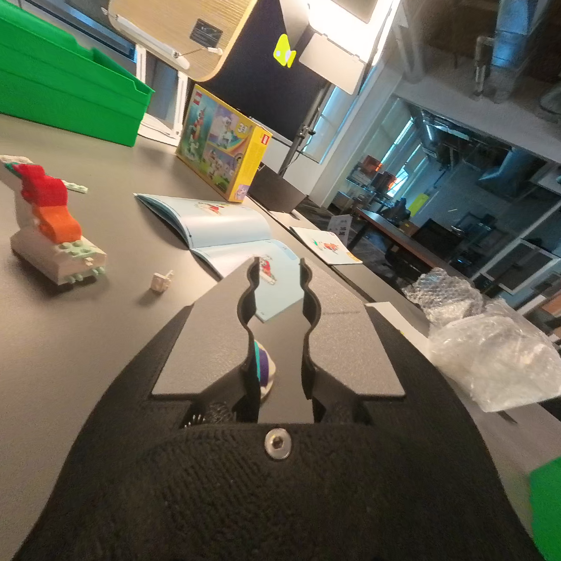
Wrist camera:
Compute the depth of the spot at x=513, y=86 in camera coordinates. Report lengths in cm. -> 310.2 cm
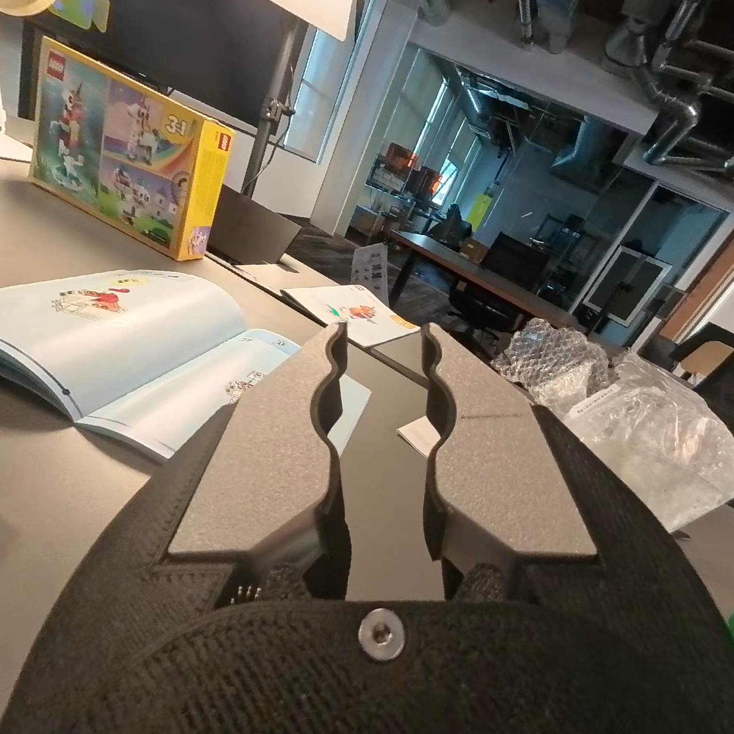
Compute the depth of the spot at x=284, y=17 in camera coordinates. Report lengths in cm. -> 64.6 cm
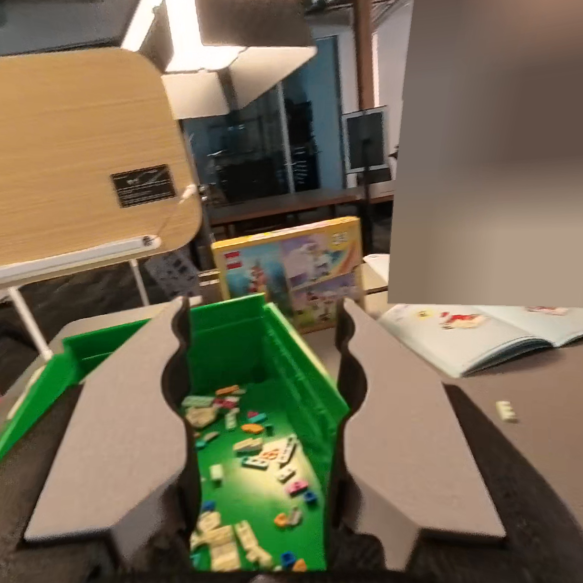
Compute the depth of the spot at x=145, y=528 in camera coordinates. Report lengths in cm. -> 5.9 cm
